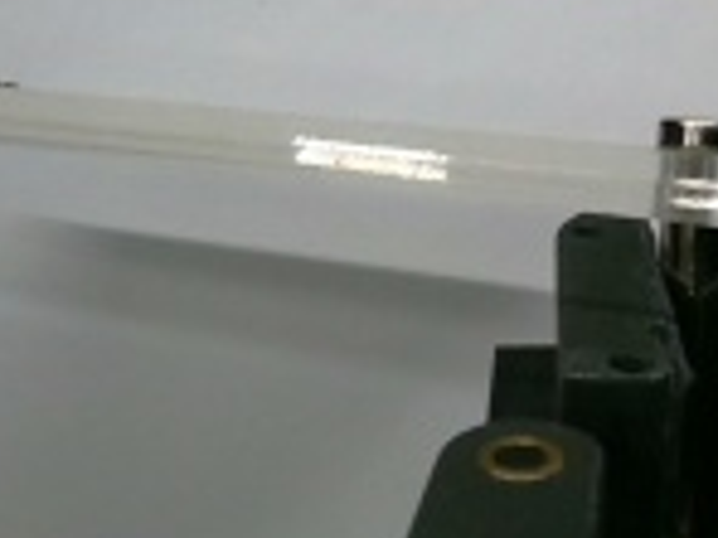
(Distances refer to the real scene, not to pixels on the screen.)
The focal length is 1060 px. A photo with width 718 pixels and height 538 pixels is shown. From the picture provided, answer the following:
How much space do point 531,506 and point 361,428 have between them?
0.196 m

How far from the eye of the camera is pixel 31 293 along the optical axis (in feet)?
1.092

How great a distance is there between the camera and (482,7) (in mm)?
417

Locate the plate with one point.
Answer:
(162, 128)

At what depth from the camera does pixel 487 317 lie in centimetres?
28.2

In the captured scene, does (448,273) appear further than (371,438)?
Yes

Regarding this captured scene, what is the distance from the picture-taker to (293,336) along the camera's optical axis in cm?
29.3

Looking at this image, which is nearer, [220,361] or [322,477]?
[322,477]

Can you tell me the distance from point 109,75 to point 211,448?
211mm

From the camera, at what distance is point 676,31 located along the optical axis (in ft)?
1.226

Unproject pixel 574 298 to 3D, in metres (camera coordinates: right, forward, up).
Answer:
(0.019, 0.090, -0.003)

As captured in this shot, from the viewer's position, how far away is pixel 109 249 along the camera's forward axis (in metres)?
0.342

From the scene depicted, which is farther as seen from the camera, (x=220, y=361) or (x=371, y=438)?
(x=220, y=361)

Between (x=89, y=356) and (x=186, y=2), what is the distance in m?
0.215

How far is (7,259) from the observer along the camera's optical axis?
13.78 inches

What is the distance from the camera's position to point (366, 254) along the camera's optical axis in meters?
0.314

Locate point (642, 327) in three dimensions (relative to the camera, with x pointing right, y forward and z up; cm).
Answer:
(2.3, 8.4, -0.5)

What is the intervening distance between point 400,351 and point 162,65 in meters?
0.199
